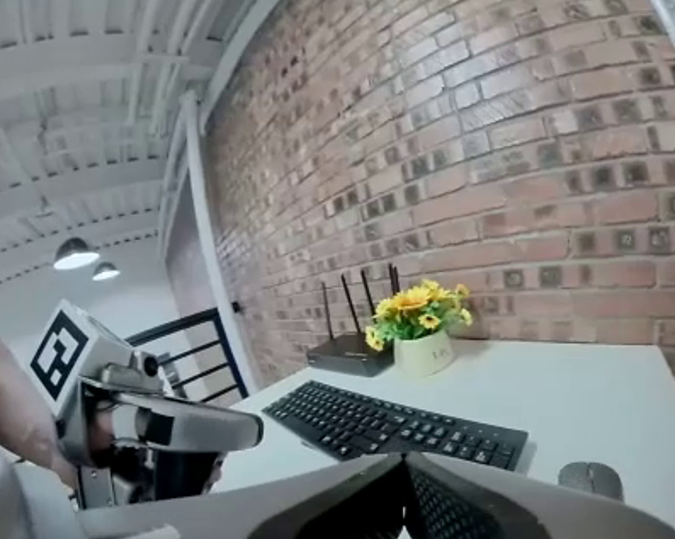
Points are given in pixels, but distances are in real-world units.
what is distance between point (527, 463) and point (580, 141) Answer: I get 0.546 m.
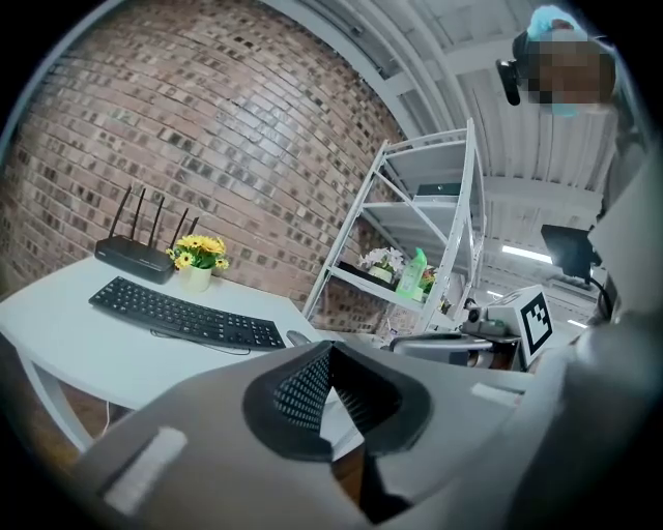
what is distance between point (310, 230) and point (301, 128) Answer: I get 0.541 m.
